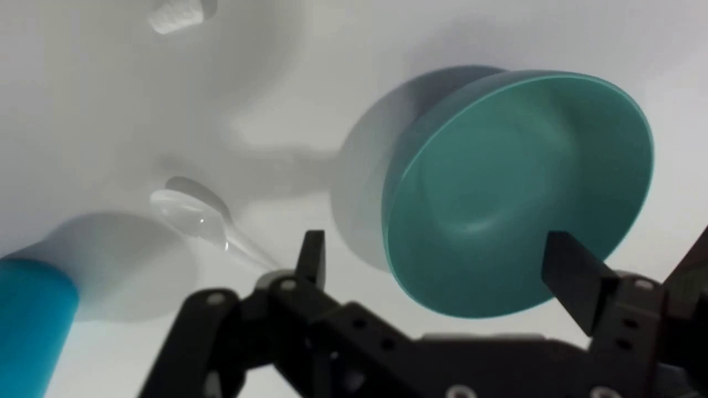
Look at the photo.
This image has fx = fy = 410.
(1) Say the depth of pixel x=147, y=142. Answer in a sentence.
Solution: The scene depth at pixel x=147, y=142 is 24.4 centimetres.
(2) Would you say pixel x=656, y=236 is behind pixel x=509, y=268, depth-wise, from the camera's view? Reply YES or NO.
Solution: YES
(3) Find the depth of pixel x=414, y=205. Answer in a sentence.
Solution: From where the picture was taken, pixel x=414, y=205 is about 29.2 centimetres away.
(4) camera to pixel x=296, y=231 distance pls
Answer in a sentence.
Solution: From the viewpoint of this photo, pixel x=296, y=231 is 29.7 centimetres away.
